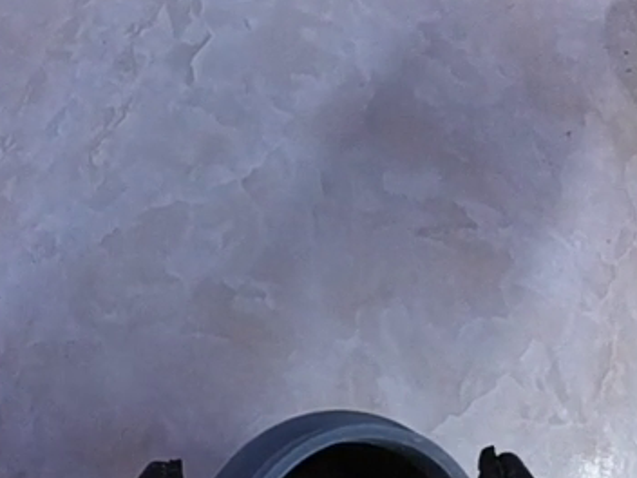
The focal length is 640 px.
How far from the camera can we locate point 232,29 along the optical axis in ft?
0.88

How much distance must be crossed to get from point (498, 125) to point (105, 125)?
0.17 m

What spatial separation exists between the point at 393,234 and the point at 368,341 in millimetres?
43

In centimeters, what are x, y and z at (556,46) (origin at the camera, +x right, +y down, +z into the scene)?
(12.1, -9.6, 29.9)

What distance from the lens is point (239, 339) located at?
215 millimetres

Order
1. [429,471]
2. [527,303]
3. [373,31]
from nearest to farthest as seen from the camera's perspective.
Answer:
[429,471] → [527,303] → [373,31]

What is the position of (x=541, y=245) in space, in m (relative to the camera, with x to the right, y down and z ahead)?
(0.090, 0.004, 0.249)

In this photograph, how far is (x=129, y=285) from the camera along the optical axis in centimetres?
21.6

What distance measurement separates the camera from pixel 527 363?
0.746 ft

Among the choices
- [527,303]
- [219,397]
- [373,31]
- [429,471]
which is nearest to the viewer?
[429,471]

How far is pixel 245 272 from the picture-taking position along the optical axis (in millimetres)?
225

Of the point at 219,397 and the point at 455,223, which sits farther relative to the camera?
the point at 455,223

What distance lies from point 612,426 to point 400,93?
163 mm

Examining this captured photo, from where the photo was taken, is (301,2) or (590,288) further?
(301,2)

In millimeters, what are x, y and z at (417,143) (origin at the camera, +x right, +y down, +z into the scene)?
(41, -39, 259)

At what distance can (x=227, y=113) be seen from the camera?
0.823 feet

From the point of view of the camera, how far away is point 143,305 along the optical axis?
0.702 feet

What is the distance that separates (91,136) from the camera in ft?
0.78

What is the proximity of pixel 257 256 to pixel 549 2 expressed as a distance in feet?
0.70

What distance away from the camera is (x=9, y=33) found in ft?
0.82

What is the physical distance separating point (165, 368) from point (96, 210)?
6.4 cm

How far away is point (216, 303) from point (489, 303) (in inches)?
3.96

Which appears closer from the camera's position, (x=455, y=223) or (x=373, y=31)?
(x=455, y=223)
